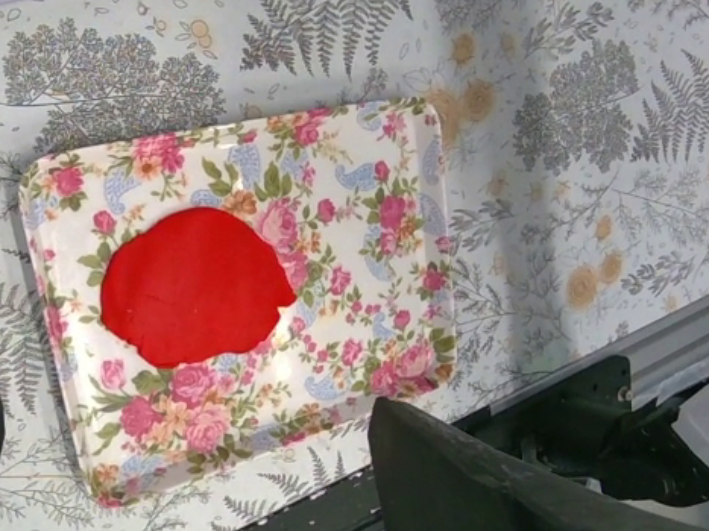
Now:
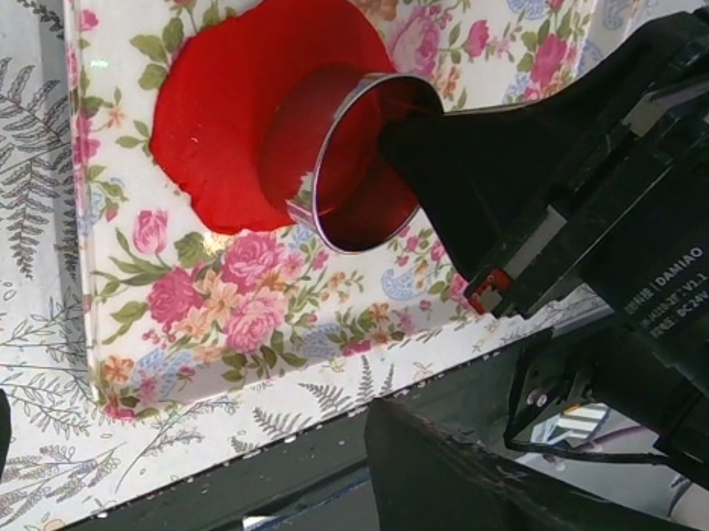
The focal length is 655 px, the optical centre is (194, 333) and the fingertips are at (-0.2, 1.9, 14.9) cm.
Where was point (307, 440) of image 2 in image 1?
[278, 522]
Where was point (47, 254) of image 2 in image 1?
[43, 397]
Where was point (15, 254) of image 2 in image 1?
[22, 399]
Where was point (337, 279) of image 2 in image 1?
[266, 390]
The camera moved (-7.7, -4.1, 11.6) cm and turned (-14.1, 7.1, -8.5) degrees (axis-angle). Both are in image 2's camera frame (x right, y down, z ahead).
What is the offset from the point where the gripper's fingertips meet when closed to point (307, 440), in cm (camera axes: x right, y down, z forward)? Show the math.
In image 1: (278, 522)
Lens distortion: small
With the camera's turn undone = (278, 522) rotated by (14.1, -7.1, 8.5) degrees = (179, 359)
Shift in x = 179 − 307 = -128 px
Pixels from centre = 179 − 194 = -15 px
Depth = (focal length × move right − pixels from centre × move ahead) ÷ shift = (655 × (-7.7) − (-15) × 11.6) ÷ (-128) = (-5043.5 − (-174)) ÷ (-128) = -4869.5 ÷ (-128) = 38.0 cm
Right of the camera = (x − centre x) × depth ÷ focal length = (307 − 194) × 38.0 ÷ 655 = 6.6 cm
Down from the camera = (y − centre y) × depth ÷ focal length = (440 − 333) × 38.0 ÷ 655 = 6.2 cm
From the fingertips = (right, down, depth) − fingertips = (6.6, 6.2, 38.0) − (-0.2, 1.9, 14.9) = (6.8, 4.3, 23.1) cm
Is that point where the fingertips would close? no
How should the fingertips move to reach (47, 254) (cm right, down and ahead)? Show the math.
In image 1: (43, 397)
Lens distortion: small
With the camera's turn undone = (43, 397) rotated by (14.1, -7.1, 8.5) degrees = (-44, 204)
Shift in x = -44 − 47 = -91 px
Pixels from centre = -44 − 194 = -238 px
Depth = (focal length × move right − pixels from centre × move ahead) ÷ shift = (655 × (-7.7) − (-238) × 11.6) ÷ (-91) = (-5043.5 − (-2760.8)) ÷ (-91) = -2282.7 ÷ (-91) = 25.1 cm
Right of the camera = (x − centre x) × depth ÷ focal length = (47 − 194) × 25.1 ÷ 655 = -5.6 cm
Down from the camera = (y − centre y) × depth ÷ focal length = (254 − 333) × 25.1 ÷ 655 = -3.0 cm
From the fingertips = (right, down, depth) − fingertips = (-5.6, -3.0, 25.1) − (-0.2, 1.9, 14.9) = (-5.4, -4.9, 10.2) cm
Is that point where the fingertips would close? no
